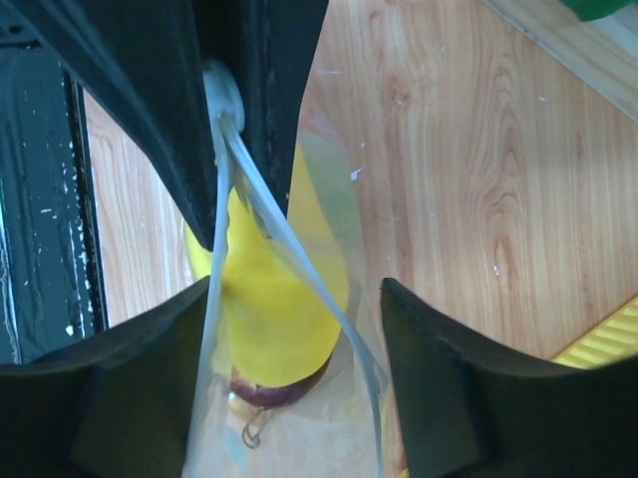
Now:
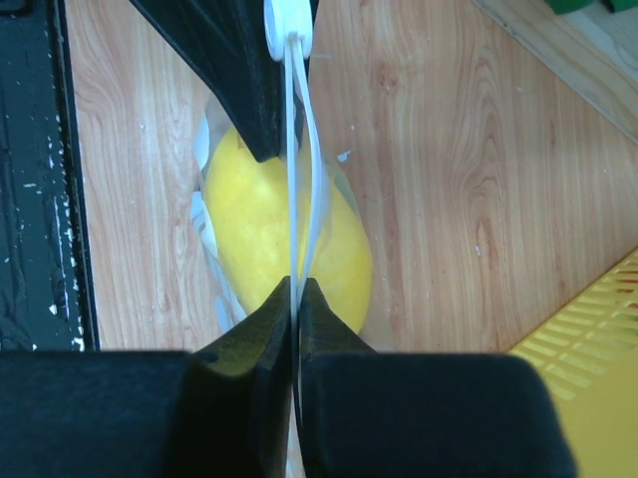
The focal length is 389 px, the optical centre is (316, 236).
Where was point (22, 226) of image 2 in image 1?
[39, 250]
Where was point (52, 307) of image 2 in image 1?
[68, 328]
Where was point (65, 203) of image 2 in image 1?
[79, 227]
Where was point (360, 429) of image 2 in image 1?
on the gripper
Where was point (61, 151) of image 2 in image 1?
[74, 177]
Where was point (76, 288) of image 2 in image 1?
[90, 309]
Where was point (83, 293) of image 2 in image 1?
[98, 313]
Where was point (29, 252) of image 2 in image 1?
[46, 275]
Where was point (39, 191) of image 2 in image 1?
[54, 216]
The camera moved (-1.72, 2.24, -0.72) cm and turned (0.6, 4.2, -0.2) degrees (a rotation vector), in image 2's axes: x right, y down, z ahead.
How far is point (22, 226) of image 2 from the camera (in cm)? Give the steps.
Same point in image 1: (39, 250)
Lens distortion: small
Corrected for the turn = (39, 250) rotated by (-0.6, -4.2, 0.2) degrees = (-7, 254)
Parallax in x = -7 - 22 = -29 px
Pixels from centre = -7 - 316 = -323 px
Depth = (focal length * move right - pixels from centre * move ahead) / parallax = (389 * (-1.72) - (-323) * (-0.72)) / (-29) = (-669.08 - 232.56) / (-29) = -901.64 / (-29) = 31.1 cm
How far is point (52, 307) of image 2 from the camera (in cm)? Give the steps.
Same point in image 1: (68, 328)
Lens distortion: small
Corrected for the turn = (68, 328) rotated by (-0.6, -4.2, 0.2) degrees = (25, 336)
Parallax in y = 336 - 307 = 29 px
Pixels from centre = 336 - 236 = 100 px
Depth = (focal length * move down - pixels from centre * move ahead) / parallax = (389 * 2.24 - 100 * (-0.72)) / 29 = (871.36 - (-72)) / 29 = 943.36 / 29 = 32.5 cm
